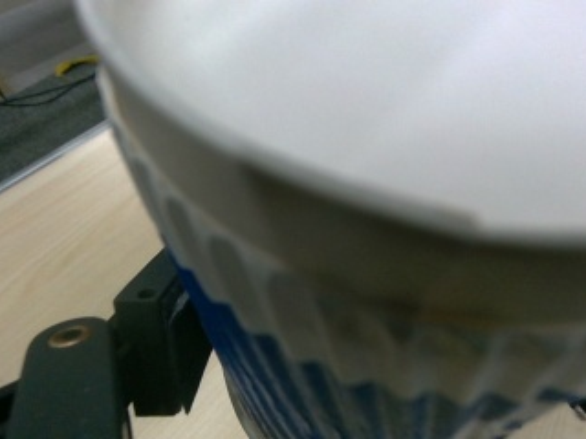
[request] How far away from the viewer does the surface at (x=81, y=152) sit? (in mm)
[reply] 442 millimetres.
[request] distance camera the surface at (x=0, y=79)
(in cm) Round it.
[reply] 140 centimetres.
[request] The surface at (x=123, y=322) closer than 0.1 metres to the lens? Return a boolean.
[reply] True
